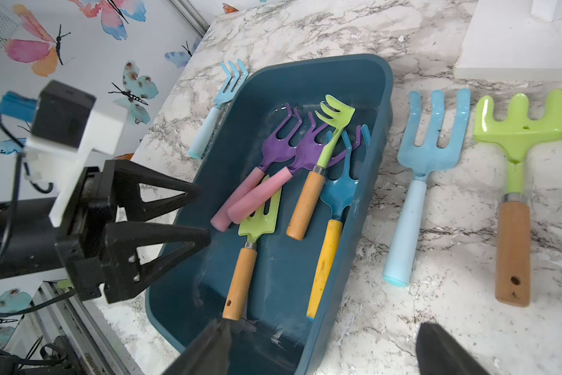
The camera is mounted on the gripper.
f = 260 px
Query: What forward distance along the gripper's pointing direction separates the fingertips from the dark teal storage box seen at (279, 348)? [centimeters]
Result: 12.1 cm
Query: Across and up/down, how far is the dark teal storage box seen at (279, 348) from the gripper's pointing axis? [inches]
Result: 1.6 in left, then 7.2 in down
